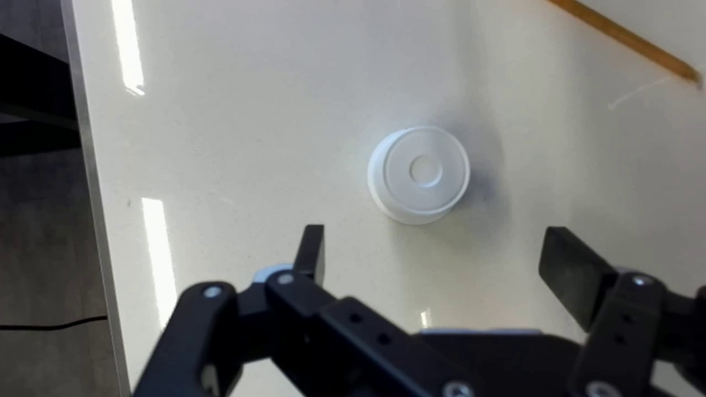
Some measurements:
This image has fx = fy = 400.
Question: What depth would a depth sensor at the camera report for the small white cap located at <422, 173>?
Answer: ~17.1 cm.

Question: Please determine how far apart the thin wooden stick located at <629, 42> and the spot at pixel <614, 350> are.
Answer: ~19.6 cm.

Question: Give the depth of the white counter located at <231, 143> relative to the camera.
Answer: ~21.9 cm.

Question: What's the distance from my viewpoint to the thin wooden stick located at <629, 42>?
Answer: ~21.2 cm.

